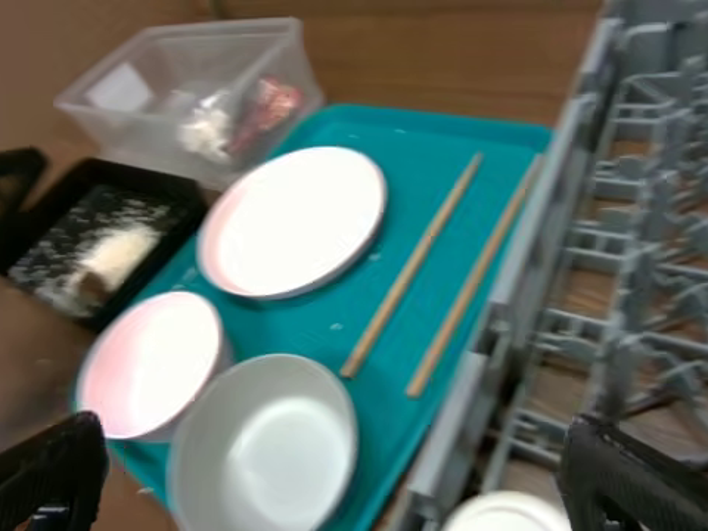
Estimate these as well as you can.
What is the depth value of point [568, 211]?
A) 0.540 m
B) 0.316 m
B) 0.316 m
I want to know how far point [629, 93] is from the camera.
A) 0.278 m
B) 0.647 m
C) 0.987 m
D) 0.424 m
D) 0.424 m
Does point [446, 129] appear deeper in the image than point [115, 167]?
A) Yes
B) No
B) No
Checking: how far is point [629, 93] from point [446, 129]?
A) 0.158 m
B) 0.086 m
A) 0.158 m
